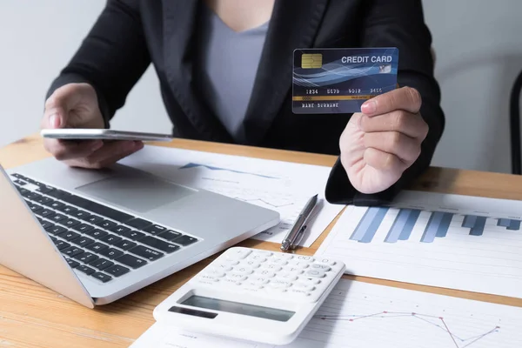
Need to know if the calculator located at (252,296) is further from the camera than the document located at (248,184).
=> no
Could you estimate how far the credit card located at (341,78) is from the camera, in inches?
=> 29.7 in
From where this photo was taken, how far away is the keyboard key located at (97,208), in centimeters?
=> 82.2 cm
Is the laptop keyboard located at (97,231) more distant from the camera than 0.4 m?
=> yes
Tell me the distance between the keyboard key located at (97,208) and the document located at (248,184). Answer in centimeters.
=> 16.7 cm
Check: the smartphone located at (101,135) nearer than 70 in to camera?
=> yes
